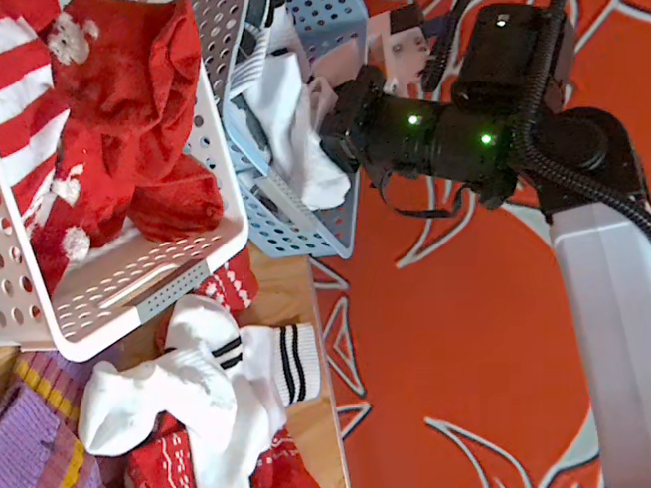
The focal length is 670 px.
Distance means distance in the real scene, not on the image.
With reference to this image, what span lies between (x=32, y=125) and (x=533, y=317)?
569 mm

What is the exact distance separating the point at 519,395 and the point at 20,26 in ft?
2.03

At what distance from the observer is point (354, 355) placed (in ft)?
2.77

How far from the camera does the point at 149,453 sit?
44.5 cm

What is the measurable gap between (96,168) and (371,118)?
0.26m

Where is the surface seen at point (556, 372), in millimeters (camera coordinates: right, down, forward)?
(207, 117, 764)

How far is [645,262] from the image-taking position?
52.3cm

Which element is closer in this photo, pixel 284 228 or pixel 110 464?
pixel 110 464

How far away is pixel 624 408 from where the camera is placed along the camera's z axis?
20.72 inches

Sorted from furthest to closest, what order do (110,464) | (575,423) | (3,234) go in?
(575,423), (110,464), (3,234)

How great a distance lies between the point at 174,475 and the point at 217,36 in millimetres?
319

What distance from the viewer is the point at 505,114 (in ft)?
1.87

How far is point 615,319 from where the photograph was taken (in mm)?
529

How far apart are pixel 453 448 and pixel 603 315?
327 millimetres

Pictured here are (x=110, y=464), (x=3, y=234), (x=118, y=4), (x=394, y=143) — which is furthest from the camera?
(x=394, y=143)

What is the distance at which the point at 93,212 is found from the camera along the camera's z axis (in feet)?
1.35

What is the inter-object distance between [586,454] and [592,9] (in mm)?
394

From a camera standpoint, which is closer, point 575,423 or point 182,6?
point 182,6

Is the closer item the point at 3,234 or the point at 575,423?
the point at 3,234

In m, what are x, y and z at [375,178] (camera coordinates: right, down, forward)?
(0.034, -0.053, 0.609)

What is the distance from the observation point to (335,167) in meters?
0.61

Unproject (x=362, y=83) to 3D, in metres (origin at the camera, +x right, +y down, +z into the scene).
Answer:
(0.023, -0.128, 0.608)

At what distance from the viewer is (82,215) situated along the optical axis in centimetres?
39.7
